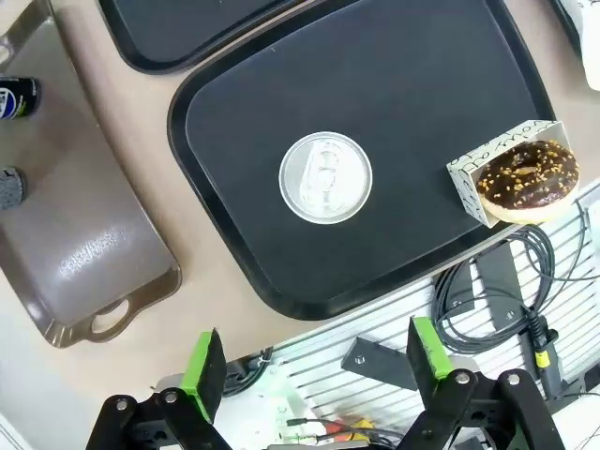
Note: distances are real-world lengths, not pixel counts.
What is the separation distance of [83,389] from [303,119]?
527 mm

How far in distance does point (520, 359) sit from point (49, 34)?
0.90 metres

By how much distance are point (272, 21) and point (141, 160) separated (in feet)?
0.60

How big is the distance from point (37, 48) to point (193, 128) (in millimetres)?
249

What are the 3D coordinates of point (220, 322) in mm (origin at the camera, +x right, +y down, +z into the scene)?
(-87, 103, 359)

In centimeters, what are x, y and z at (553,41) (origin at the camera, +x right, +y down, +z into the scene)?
(25.8, -19.1, 23.5)

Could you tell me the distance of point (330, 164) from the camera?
185 millimetres

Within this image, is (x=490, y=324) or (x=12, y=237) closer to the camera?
(x=12, y=237)

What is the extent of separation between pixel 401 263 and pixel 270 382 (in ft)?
1.16

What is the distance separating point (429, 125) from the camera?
27.8 cm

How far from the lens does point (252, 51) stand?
0.887ft

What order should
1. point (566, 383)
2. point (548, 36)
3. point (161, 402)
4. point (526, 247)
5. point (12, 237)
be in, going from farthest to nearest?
point (566, 383) > point (526, 247) > point (12, 237) > point (548, 36) > point (161, 402)

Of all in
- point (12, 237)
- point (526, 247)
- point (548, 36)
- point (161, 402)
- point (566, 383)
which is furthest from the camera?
point (566, 383)

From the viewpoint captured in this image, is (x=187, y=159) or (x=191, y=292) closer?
(x=187, y=159)

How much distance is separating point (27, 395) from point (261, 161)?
27.97 inches

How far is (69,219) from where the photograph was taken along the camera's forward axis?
33.4cm

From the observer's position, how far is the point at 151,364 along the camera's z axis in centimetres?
39.0

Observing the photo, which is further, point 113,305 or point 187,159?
point 113,305

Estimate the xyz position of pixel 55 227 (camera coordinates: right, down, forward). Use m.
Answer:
(-0.296, -0.003, 0.339)

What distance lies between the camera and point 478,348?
0.51 metres

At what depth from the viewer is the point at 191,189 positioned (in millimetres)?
315

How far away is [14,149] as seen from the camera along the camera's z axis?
1.026ft

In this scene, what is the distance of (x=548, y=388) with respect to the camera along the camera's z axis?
0.49m
